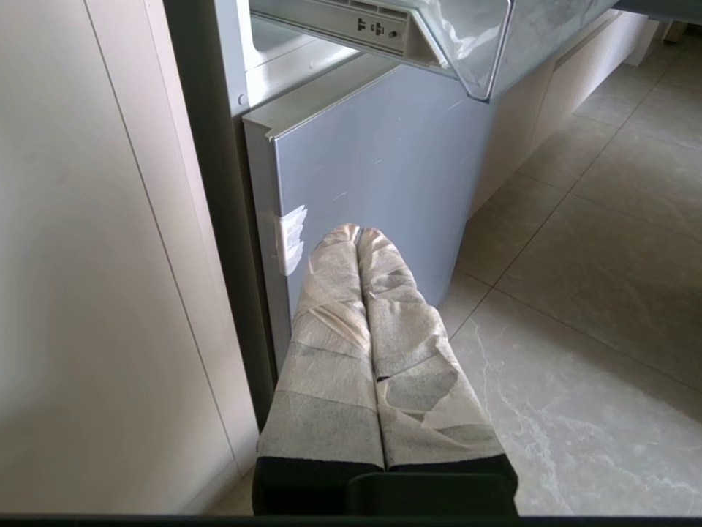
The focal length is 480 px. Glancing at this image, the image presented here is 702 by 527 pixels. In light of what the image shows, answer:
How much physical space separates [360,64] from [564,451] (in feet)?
3.04

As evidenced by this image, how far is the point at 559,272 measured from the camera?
1442 millimetres

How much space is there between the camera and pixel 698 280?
4.734ft

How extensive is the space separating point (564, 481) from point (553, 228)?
0.82 m

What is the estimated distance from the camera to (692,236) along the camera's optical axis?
1583 mm

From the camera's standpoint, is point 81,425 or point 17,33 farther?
point 81,425

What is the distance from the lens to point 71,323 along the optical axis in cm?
43.4

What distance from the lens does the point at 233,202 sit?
0.54 meters

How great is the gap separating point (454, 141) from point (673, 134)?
5.416ft

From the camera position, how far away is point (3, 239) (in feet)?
1.14

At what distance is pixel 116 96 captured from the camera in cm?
37.5

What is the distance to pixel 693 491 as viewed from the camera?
1.02 metres

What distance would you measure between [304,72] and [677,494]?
1.09m

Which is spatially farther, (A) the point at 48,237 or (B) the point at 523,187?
(B) the point at 523,187

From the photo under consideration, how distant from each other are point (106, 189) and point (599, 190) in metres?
1.71

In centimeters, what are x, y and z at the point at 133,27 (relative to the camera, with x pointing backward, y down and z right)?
(-36.2, -18.4, -17.0)

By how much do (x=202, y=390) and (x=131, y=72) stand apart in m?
0.46

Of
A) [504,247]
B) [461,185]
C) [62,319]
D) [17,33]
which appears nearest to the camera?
[17,33]

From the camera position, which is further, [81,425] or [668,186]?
[668,186]

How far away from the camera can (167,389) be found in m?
0.61

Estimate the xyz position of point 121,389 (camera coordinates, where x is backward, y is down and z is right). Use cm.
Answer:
(-53.4, 14.5, -26.7)

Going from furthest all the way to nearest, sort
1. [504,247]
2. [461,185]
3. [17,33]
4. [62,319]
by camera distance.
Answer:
1. [504,247]
2. [461,185]
3. [62,319]
4. [17,33]

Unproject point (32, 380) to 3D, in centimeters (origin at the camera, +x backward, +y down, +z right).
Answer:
(-42.5, 10.9, -29.9)
